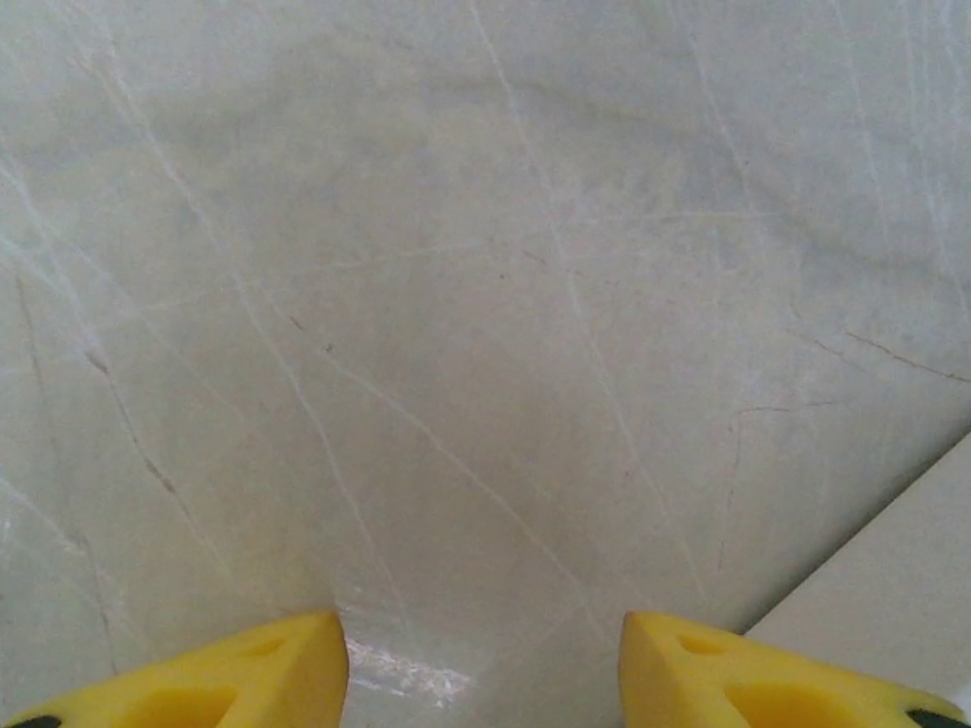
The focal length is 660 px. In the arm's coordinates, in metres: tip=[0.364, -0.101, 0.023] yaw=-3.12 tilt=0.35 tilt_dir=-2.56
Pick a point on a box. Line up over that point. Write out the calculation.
Box: at (935, 565)
Spot straight below the gripper: (469, 627)
Error right in the picture ≈ 0.070 m
Error up in the picture ≈ 0.007 m
Picture right, in the arm's axes = (cos(yaw), sin(yaw)) = (cos(-3.12), sin(-3.12)) = (-1.000, -0.022)
Picture up, in the arm's axes = (-sin(yaw), cos(yaw)) = (0.022, -1.000)
Move = error right × picture right + error up × picture up = 0.070 × (-1.000, -0.022) + 0.007 × (0.022, -1.000) = (-0.070, -0.009) m
Goal = tip + move = (0.364, -0.101) + (-0.070, -0.009) = (0.294, -0.110) m
Length of the move = √((-0.070)² + (-0.009)²) = 0.071 m
Lined up already (within 0.02 m)? 0.071 ≥ 0.02, so no
